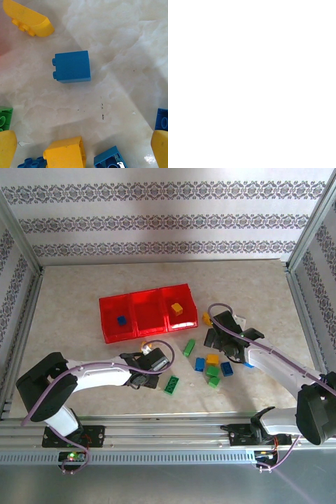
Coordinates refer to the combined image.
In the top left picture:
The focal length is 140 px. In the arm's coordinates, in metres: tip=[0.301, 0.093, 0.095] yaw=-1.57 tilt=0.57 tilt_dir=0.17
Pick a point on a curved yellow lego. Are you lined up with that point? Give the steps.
Curved yellow lego: pixel (29, 21)
Spot straight below the gripper: (91, 119)
Gap right in the picture: about -0.071 m
Gap up in the picture: about 0.120 m
Picture right, in the arm's axes = (cos(yaw), sin(yaw)) = (cos(-1.57), sin(-1.57)) = (0.001, -1.000)
Picture up, in the arm's axes = (-sin(yaw), cos(yaw)) = (1.000, 0.001)
Move = gap right * picture right + gap up * picture up = -0.071 * (0.001, -1.000) + 0.120 * (1.000, 0.001) = (0.120, 0.071) m
Goal = tip + move = (0.301, 0.093) + (0.120, 0.071) = (0.421, 0.164) m
Length of the move = sqrt(0.120^2 + 0.071^2) = 0.139 m
Lined up (within 0.02 m)? 0.139 >= 0.02, so no
